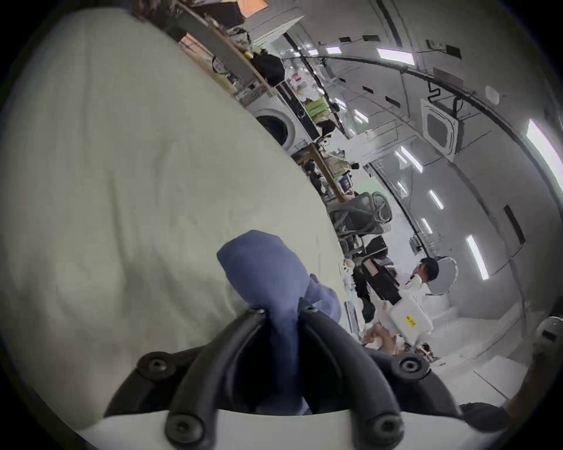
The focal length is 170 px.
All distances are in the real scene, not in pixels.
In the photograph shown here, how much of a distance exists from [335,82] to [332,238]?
934.1 centimetres

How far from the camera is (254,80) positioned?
0.829 metres

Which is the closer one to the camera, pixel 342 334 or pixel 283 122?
pixel 342 334

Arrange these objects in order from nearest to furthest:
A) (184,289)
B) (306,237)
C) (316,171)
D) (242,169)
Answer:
(184,289)
(242,169)
(306,237)
(316,171)

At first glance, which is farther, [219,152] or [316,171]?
[316,171]

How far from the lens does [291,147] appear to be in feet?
4.420

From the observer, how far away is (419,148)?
16.449ft

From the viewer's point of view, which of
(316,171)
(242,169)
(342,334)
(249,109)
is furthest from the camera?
(316,171)

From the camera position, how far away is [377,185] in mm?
4969

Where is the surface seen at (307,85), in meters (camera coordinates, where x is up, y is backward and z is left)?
(1.274, -1.154, -0.233)

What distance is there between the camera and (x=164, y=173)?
185 millimetres

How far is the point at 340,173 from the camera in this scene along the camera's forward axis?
71.95 inches

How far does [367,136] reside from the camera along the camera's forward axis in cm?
560.1

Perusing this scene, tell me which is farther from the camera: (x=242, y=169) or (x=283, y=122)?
(x=283, y=122)

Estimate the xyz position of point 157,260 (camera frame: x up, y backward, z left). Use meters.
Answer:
(-0.037, -0.143, 0.132)

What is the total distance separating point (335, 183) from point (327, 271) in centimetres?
134.7

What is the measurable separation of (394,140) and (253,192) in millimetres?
7702

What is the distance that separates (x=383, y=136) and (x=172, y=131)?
749.4 centimetres

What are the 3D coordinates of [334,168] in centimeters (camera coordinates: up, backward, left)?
(59.0, -161.4, -54.9)

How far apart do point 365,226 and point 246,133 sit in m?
1.392

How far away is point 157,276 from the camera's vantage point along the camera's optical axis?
0.136 meters

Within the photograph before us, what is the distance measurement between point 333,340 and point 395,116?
7685 millimetres

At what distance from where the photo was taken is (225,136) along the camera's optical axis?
382 mm
